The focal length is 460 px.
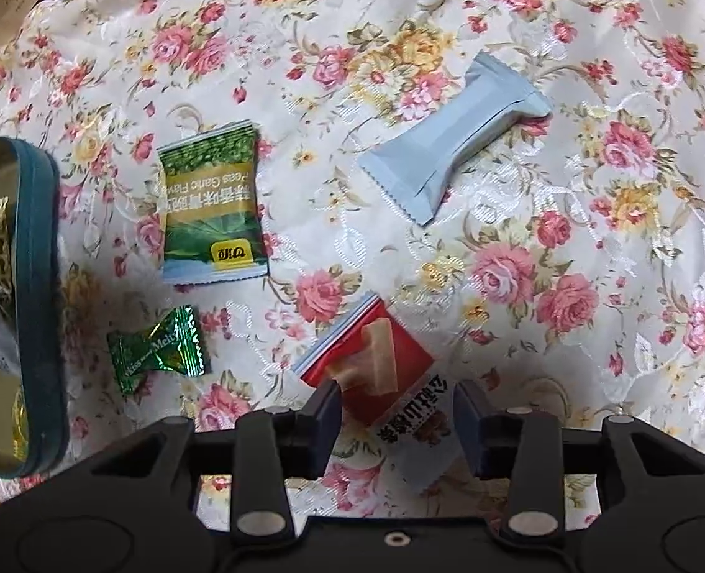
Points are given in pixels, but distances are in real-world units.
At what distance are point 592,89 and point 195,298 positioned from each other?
0.701 ft

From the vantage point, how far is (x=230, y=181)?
201mm

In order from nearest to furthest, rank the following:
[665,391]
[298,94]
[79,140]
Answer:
[665,391] < [298,94] < [79,140]

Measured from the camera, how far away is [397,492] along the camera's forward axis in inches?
7.34

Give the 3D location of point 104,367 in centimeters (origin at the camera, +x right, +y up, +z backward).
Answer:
(-13.2, -4.3, -21.8)

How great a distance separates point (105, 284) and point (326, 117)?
14.3cm

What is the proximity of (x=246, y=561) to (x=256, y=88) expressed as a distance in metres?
0.214

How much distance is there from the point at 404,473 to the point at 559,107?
0.577 feet

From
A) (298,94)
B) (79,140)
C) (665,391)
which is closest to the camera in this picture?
(665,391)

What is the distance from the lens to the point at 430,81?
0.198m

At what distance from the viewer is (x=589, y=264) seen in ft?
0.592

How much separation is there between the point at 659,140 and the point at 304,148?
0.170 metres

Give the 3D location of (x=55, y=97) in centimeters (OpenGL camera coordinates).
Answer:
(-20.1, 12.2, -24.3)

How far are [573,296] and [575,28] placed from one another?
5.23 inches

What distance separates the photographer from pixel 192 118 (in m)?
0.220

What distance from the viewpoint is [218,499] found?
195mm

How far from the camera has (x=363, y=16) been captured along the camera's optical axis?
20.8 cm

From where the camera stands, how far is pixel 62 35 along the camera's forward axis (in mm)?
233

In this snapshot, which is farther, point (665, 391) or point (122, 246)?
point (122, 246)

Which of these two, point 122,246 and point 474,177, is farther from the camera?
point 122,246

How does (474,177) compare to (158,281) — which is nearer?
(474,177)

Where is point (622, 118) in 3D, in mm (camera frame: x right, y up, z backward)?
(126, 80, -182)

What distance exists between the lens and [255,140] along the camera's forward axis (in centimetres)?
21.2
